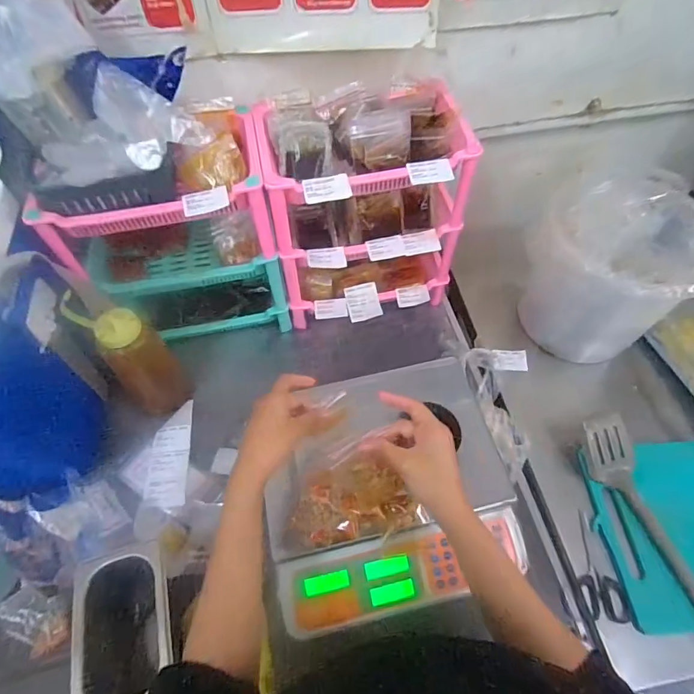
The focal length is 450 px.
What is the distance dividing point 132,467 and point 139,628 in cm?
25.0

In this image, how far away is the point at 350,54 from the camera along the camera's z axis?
66.8cm

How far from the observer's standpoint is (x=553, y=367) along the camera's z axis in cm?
81.5

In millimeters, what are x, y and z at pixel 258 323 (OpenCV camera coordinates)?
(-162, -42, 826)

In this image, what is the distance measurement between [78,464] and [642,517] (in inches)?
32.03

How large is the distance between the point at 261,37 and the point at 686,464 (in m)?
0.90

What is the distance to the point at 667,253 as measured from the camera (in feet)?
2.26

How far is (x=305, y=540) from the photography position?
0.56 metres

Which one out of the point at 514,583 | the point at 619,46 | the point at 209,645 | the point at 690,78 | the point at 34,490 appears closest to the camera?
the point at 209,645

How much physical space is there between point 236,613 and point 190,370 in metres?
0.46

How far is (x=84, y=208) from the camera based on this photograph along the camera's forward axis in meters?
0.56

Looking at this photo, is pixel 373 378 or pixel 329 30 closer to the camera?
pixel 329 30

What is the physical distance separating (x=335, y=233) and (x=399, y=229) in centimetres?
11.3

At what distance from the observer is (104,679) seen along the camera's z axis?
491mm

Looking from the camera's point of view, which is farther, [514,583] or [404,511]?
[404,511]

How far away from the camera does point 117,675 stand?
1.615 feet

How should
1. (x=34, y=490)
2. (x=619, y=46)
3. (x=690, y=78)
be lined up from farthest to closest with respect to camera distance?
(x=690, y=78), (x=619, y=46), (x=34, y=490)

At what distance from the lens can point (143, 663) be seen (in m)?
0.50

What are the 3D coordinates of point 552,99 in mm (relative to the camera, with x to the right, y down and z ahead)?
(366, -441, 807)

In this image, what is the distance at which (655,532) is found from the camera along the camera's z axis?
603mm

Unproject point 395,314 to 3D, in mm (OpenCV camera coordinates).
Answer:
(95, -64, 881)

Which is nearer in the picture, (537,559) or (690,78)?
(537,559)

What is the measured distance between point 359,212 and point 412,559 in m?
0.50
